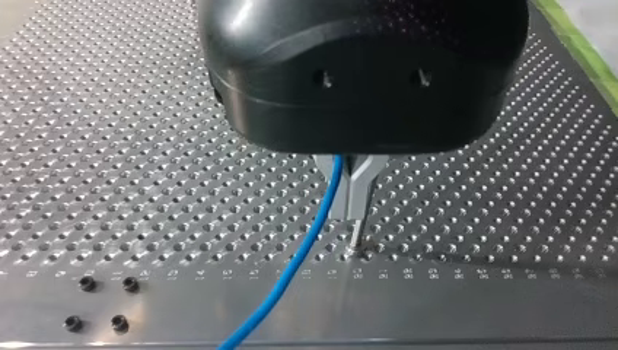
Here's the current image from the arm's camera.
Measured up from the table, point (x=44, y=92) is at 0.0 cm.
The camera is 28.9 cm above the table.
